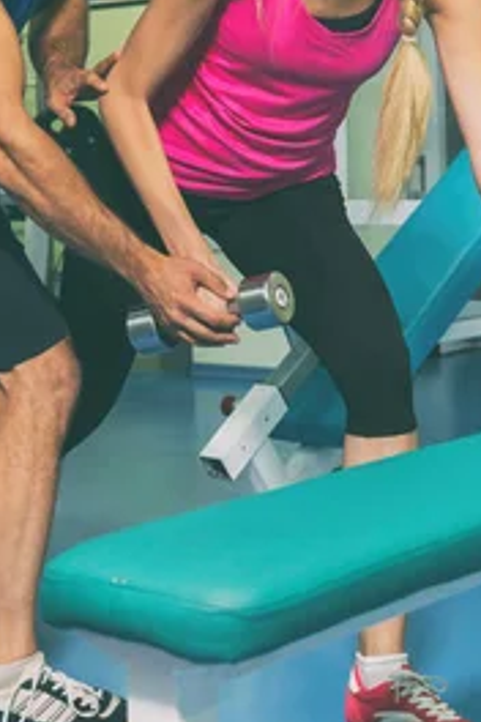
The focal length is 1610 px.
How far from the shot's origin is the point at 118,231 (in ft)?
6.50

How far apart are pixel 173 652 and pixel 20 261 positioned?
1038 millimetres

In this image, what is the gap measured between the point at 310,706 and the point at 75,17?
1.10 m

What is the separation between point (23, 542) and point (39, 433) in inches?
5.8

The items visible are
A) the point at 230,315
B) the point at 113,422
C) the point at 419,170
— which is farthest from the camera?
the point at 419,170

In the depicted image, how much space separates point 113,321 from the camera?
7.92 ft

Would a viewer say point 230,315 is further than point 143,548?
Yes

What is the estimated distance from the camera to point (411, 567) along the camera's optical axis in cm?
148

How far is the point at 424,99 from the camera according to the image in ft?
6.84

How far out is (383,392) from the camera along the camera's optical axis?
2152mm

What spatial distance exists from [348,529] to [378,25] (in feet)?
2.75

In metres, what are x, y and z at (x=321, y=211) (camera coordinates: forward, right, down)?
(2.30, 0.12, -0.21)

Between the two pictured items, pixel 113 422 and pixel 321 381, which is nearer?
pixel 321 381

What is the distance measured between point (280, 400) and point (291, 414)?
9.7 inches

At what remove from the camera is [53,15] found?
2485 mm

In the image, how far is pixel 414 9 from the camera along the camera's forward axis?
2.07m

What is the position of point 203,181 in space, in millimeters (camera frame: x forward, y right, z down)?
(2298, -53, -256)

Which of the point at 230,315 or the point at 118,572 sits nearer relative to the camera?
the point at 118,572

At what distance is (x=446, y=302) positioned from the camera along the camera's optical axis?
2.81m

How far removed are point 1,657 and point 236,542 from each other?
908 mm

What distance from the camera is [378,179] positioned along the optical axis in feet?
7.08

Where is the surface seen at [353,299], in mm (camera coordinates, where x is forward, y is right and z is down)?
(2195, 154, -84)

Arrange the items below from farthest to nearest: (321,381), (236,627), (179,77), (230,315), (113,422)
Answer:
1. (113,422)
2. (321,381)
3. (179,77)
4. (230,315)
5. (236,627)
